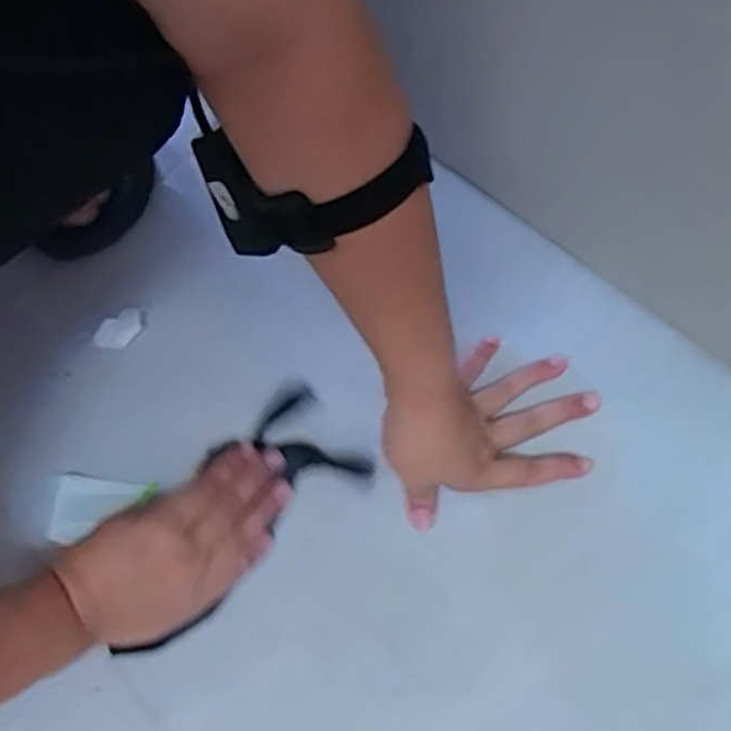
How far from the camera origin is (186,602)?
45.3 cm

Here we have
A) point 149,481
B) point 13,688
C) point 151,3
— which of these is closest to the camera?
point 151,3

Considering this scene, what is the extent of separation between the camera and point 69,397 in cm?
54.4

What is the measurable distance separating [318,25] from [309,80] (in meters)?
0.02

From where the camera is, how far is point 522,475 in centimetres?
47.4

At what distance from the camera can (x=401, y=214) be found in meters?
0.35

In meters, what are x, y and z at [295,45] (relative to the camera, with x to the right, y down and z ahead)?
(-0.027, -0.125, 0.293)

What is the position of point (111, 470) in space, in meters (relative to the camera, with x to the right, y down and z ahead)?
(-0.174, 0.072, 0.527)

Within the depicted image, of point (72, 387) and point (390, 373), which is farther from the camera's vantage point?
point (72, 387)

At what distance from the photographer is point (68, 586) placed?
0.44 metres

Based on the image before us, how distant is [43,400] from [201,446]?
114 mm

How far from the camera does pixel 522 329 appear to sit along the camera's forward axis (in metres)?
0.55

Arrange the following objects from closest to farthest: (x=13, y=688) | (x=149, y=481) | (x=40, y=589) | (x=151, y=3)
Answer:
(x=151, y=3) → (x=13, y=688) → (x=40, y=589) → (x=149, y=481)

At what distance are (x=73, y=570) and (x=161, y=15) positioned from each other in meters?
0.31

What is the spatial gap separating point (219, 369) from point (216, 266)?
0.07 meters

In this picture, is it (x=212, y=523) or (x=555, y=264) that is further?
(x=555, y=264)

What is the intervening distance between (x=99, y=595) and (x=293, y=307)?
0.745ft

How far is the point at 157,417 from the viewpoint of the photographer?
54.6 centimetres

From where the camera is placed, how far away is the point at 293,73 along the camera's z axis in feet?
0.99

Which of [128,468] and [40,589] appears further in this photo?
[128,468]

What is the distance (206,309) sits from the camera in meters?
0.56

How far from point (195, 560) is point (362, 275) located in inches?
8.16

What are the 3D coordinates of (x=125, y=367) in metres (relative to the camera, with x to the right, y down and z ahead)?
(-0.174, 0.001, 0.555)
